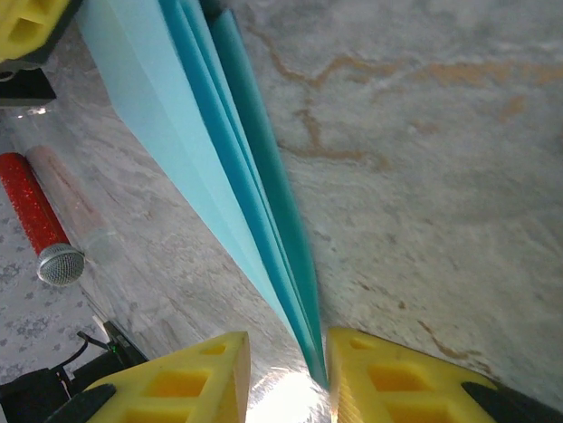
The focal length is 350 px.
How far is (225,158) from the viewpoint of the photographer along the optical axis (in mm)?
95

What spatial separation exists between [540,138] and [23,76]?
188 mm

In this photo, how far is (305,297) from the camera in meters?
0.094

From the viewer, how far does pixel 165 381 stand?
0.233 ft

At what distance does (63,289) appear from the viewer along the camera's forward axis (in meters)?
0.677

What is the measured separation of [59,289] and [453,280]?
77.3 centimetres

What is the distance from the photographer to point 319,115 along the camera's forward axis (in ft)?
0.232

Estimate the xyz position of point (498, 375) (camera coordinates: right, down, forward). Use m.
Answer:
(0.039, 0.030, 0.063)

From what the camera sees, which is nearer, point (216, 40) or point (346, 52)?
point (346, 52)

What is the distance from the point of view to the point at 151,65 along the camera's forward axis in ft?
0.357

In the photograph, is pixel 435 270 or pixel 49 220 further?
pixel 49 220

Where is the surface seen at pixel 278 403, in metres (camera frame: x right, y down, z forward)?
(-0.001, 0.081, 0.149)

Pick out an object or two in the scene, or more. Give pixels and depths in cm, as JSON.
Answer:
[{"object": "paper plane", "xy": [221, 158], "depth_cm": 9.7}]

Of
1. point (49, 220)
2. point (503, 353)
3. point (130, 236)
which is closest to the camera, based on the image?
point (503, 353)

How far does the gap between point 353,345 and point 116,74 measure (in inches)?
5.14

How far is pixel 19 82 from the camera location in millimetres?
150

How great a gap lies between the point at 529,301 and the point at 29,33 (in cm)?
15.8

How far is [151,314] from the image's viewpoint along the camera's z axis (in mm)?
276
